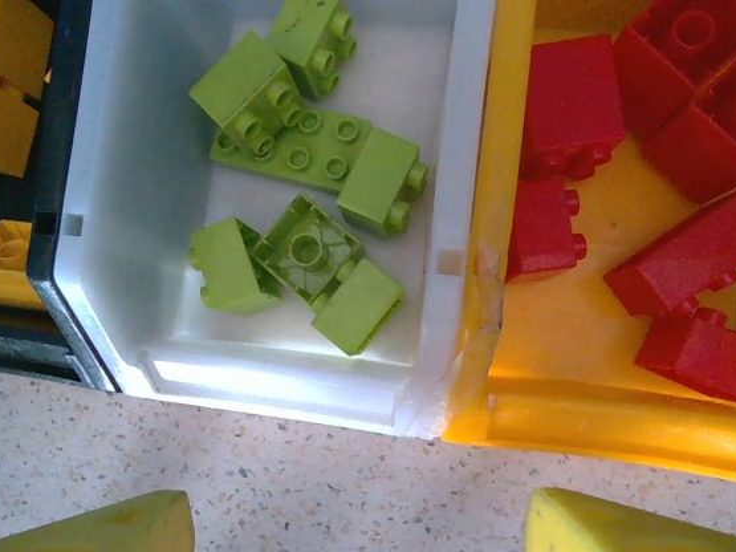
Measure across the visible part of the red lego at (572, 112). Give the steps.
Physical size ≈ 4.8 cm
Edge pixels: (572, 40), (572, 178)
Size in pixels = 178 - 40 = 138 px
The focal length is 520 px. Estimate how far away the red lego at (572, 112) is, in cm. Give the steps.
Depth = focal length × physical size / size in pixels = 520 × 4.8 / 138 = 18.1 cm
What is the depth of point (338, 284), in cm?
20.1
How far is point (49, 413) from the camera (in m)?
0.24
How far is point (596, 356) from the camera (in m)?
0.20
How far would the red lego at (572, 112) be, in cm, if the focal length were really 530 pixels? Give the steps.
Depth = focal length × physical size / size in pixels = 530 × 4.8 / 138 = 18.4 cm
